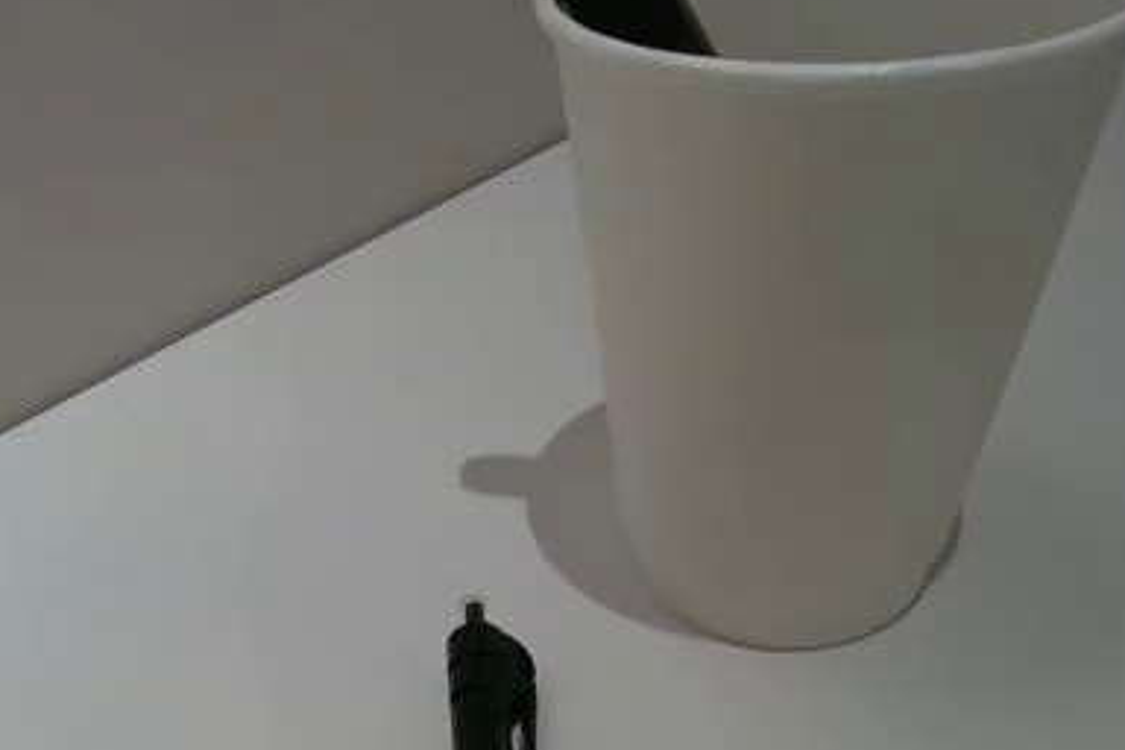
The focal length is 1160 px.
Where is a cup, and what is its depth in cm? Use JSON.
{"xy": [827, 209], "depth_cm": 15.0}
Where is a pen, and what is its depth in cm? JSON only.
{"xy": [487, 666], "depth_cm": 20.9}
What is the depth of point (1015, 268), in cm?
16.5
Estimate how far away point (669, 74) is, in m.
0.145
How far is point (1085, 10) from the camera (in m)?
0.174
